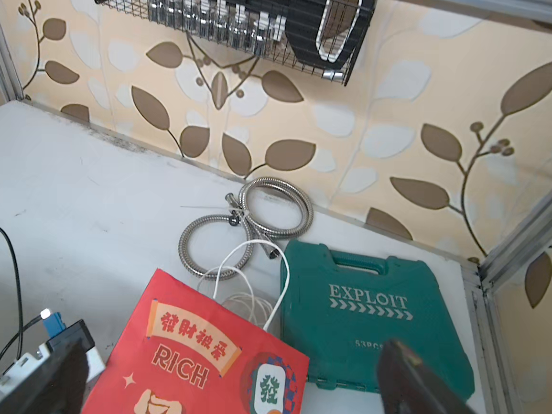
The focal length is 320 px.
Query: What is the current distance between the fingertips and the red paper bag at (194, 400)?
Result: Approximately 265 mm.
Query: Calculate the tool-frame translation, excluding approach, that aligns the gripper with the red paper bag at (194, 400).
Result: Left 39 mm, down 230 mm.
